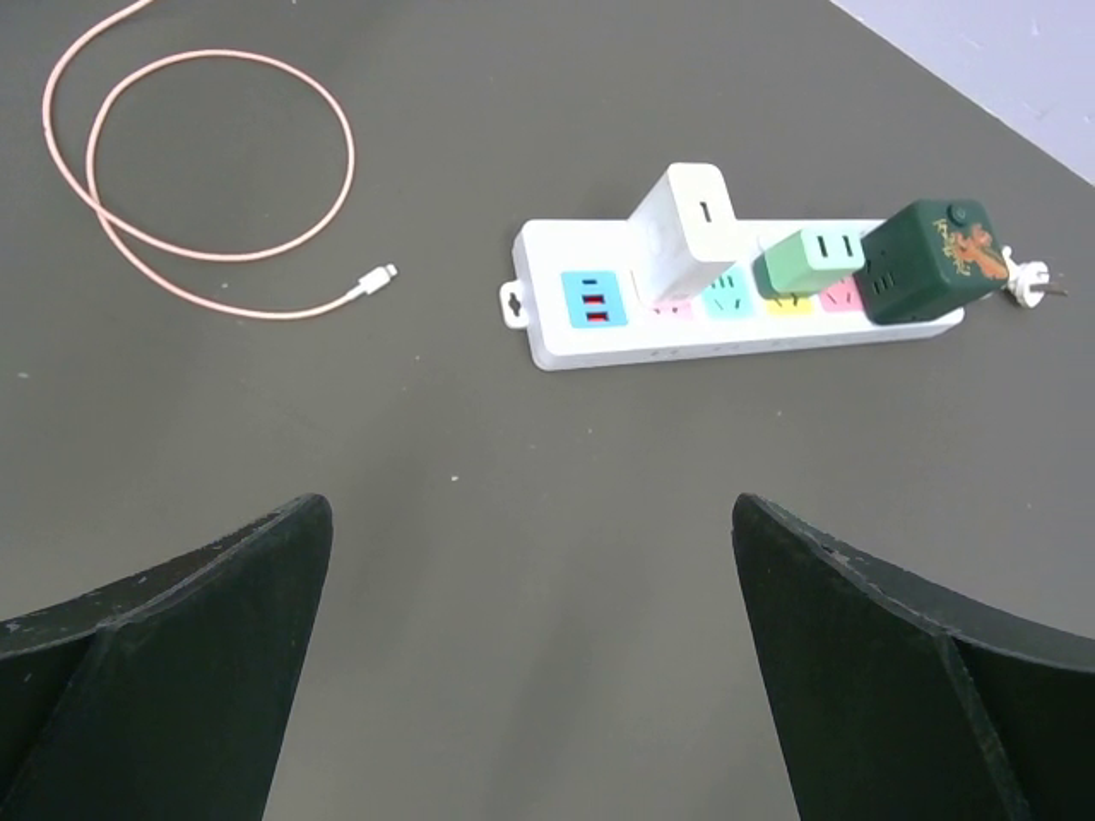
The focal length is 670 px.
Q: Judging by the image, how wide do you think the plug located at 690,240 is? No need to be exact. Use a full sentence.
A: A grasp on the plug located at 690,240 requires a jaw opening of about 5 cm.
Q: Please give distance of the plug located at 690,240 from the white power strip located at 560,255. No need to be exact. Use a full sentence.
A: The direct distance between the plug located at 690,240 and the white power strip located at 560,255 works out to 7 cm.
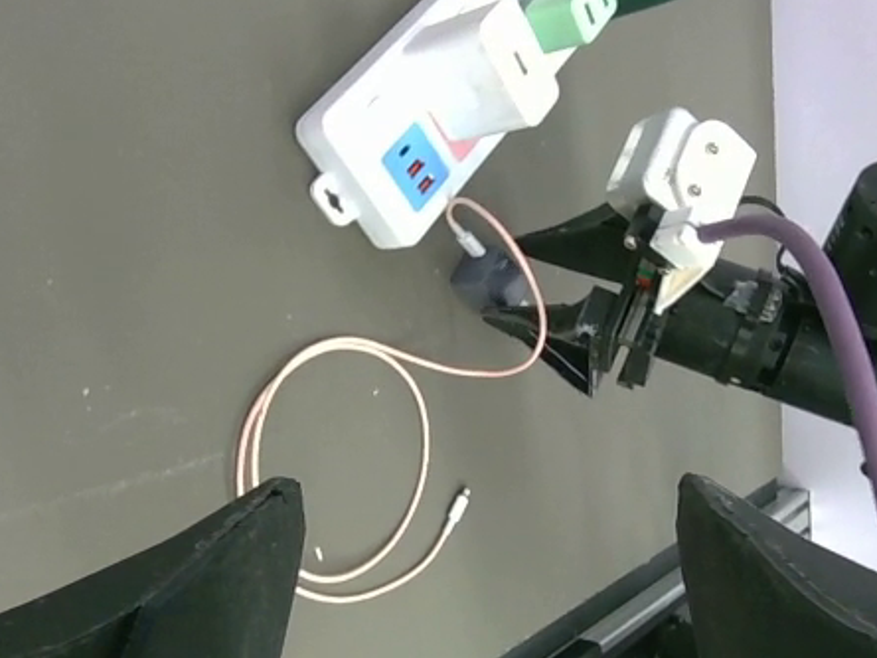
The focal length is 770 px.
Q: Judging by the image, how wide do you think the charger located at 486,76 is? No need to be exact. Use a full sentence.
A: A grasp on the charger located at 486,76 requires a jaw opening of about 6 cm.
Q: Please give distance of the white power strip located at 374,115 from the charger located at 486,76. No need to be exact. Use a full sentence.
A: The direct distance between the white power strip located at 374,115 and the charger located at 486,76 works out to 6 cm.
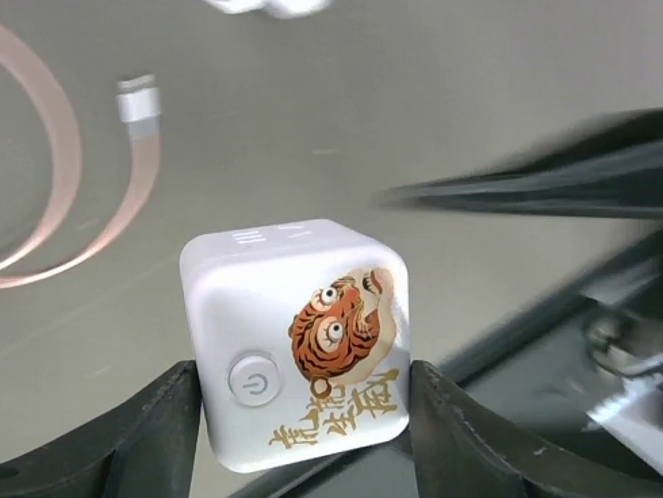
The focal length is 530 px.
Q: Judging by the image, how wide do you think the tiger sticker located at 343,332 is? No need to be exact. Use a full sentence.
A: A grasp on the tiger sticker located at 343,332 requires a jaw opening of about 3 cm.
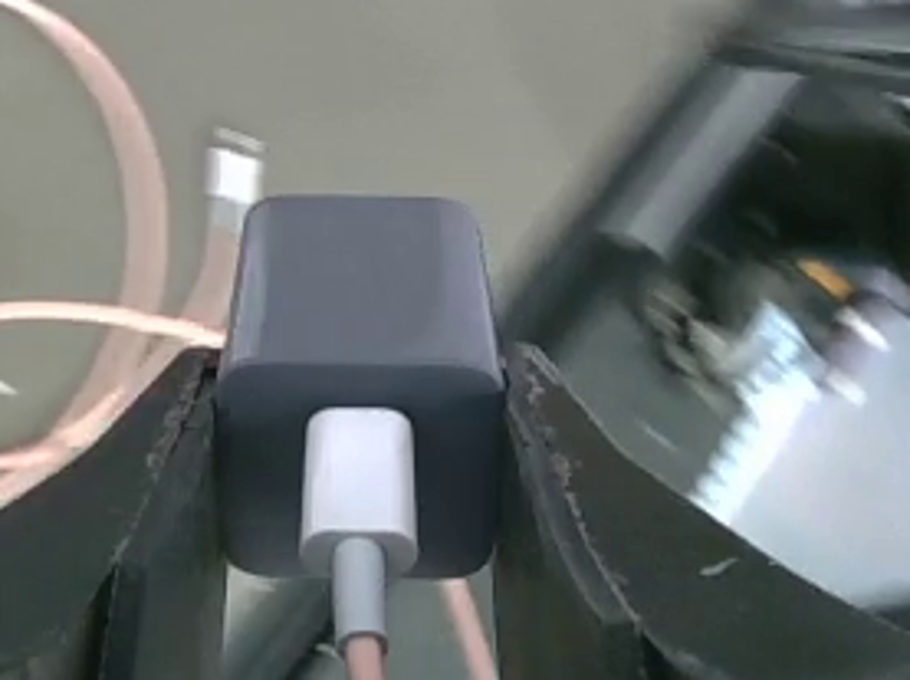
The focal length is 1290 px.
Q: Judging by the image, how wide do you think the white connector located at 359,448 is? No need to be exact. Use a full sentence.
A: A grasp on the white connector located at 359,448 requires a jaw opening of about 1 cm.
